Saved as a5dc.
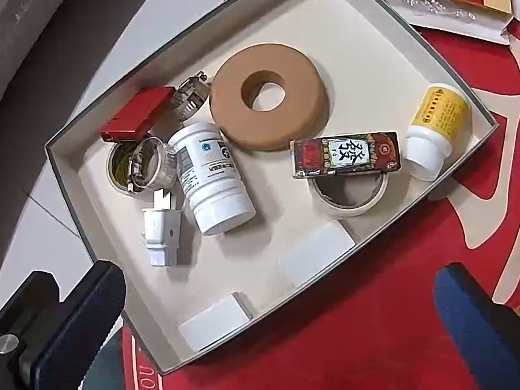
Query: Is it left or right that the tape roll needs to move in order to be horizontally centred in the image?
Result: left
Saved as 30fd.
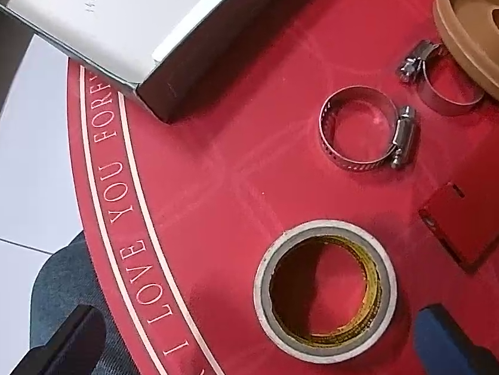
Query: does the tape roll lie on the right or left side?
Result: right
